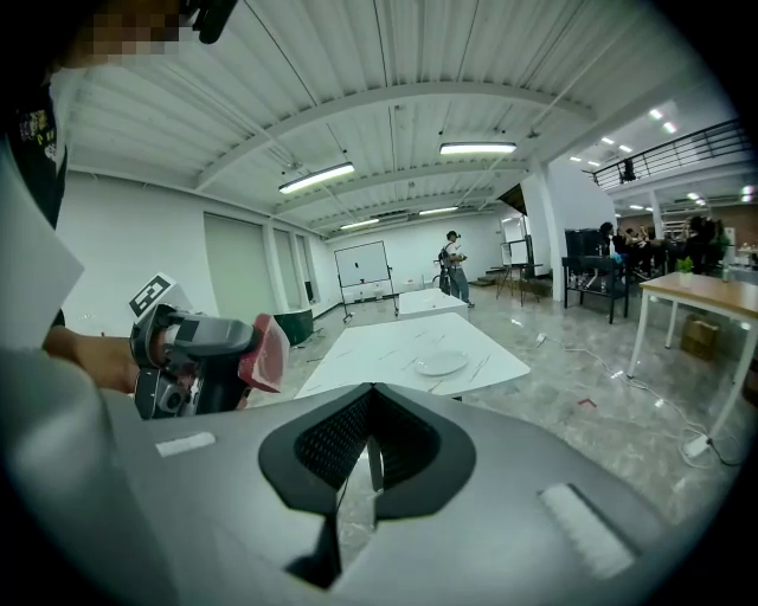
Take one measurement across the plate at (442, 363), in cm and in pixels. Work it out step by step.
Actual span ~ 18.7 cm
Opposite edges: (413, 367), (469, 359)
Apparent span = sqrt((469 - 413)**2 + (367 - 359)**2) = 57 px
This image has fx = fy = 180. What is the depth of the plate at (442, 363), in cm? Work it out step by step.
Distance from the camera = focal length * actual span / apparent span = 180 * 18.7 / 57 = 59.1 cm
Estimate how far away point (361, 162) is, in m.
2.67
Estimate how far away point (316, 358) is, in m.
2.60
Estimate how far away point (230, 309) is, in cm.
257.4
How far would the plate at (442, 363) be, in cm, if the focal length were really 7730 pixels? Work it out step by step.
Distance from the camera = focal length * actual span / apparent span = 7730 * 18.7 / 57 = 2536.0 cm
